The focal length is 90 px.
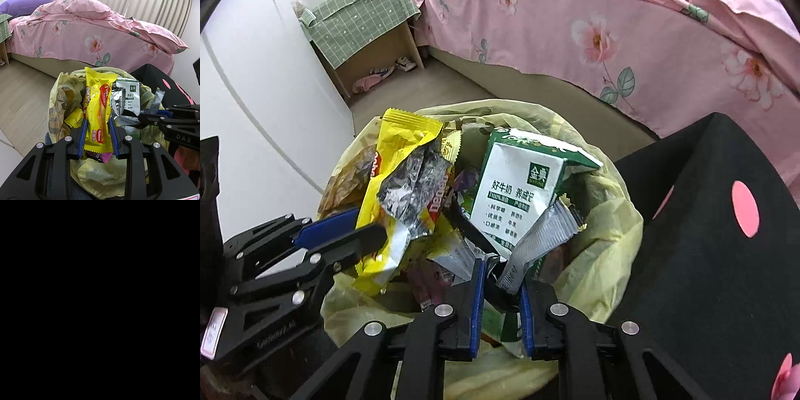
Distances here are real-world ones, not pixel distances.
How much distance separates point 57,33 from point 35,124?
0.658 m

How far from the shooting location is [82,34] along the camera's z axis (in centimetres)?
45.2

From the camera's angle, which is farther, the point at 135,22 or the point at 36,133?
the point at 36,133

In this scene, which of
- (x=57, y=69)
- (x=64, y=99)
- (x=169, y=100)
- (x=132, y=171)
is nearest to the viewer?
(x=132, y=171)

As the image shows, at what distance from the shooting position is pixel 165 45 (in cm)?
33.7

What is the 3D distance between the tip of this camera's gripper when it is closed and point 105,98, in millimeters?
36

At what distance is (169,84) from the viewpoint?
26.3 centimetres

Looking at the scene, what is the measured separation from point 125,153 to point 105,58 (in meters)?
0.534

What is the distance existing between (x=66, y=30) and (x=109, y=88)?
0.573 meters

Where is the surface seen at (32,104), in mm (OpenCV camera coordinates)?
(-553, 42, 629)

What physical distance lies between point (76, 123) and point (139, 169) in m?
0.103

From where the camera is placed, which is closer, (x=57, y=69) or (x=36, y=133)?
(x=36, y=133)

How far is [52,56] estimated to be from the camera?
620mm

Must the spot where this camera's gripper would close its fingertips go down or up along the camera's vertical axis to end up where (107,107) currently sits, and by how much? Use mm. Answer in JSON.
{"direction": "up", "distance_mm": 22}

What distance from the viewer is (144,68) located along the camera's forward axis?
0.330 m

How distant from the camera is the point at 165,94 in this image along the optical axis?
199 millimetres

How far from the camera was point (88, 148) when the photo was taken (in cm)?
11.1

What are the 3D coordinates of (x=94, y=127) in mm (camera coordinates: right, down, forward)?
(-7, 36, 117)

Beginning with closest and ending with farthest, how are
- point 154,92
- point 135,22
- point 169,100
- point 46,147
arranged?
point 46,147
point 169,100
point 154,92
point 135,22

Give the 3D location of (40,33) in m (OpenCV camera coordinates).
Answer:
(-0.475, -0.526, 0.497)

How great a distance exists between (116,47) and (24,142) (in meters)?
0.844

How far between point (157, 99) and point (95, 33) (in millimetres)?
476

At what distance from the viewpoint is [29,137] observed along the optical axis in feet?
1.577

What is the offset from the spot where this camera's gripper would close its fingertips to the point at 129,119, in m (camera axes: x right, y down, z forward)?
(0.059, 0.004, 0.040)

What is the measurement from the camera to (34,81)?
763 mm

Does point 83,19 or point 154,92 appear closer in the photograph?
point 154,92

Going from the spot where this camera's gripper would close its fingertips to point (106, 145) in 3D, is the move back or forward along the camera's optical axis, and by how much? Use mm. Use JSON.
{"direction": "back", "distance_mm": 19}
